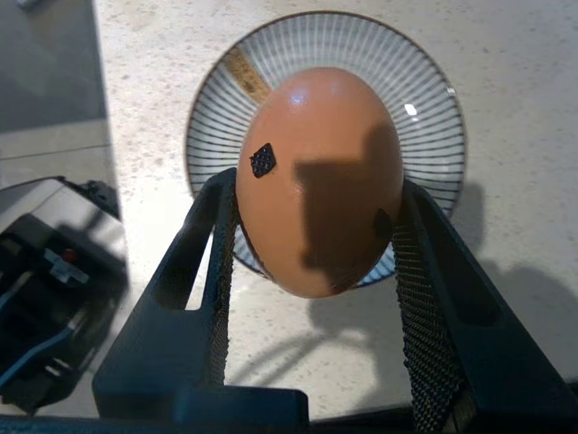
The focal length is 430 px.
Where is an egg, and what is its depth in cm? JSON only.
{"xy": [320, 181], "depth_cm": 9.5}
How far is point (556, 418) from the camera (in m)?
0.067
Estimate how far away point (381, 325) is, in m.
0.301
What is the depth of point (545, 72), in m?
0.295
